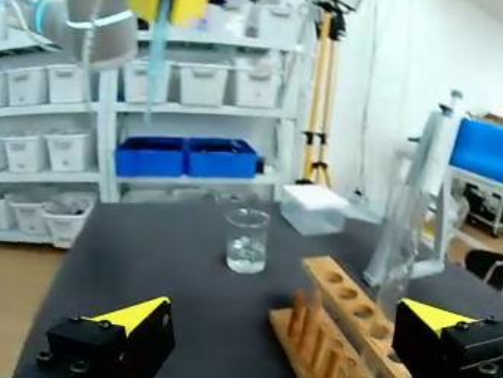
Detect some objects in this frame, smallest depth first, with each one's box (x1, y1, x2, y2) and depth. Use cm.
white storage bin: [1, 135, 48, 173], 142.9 cm
white storage bin: [49, 67, 92, 104], 144.4 cm
white storage bin: [124, 61, 171, 103], 148.5 cm
white storage bin: [43, 201, 94, 249], 149.1 cm
white storage bin: [7, 195, 51, 238], 150.6 cm
white storage bin: [45, 132, 95, 173], 155.6 cm
white storage bin: [180, 65, 229, 106], 162.5 cm
blue storage bin: [116, 137, 186, 177], 165.6 cm
white storage bin: [235, 60, 281, 109], 173.8 cm
blue storage bin: [188, 138, 257, 179], 178.0 cm
yellow tripod: [298, 12, 338, 188], 229.7 cm

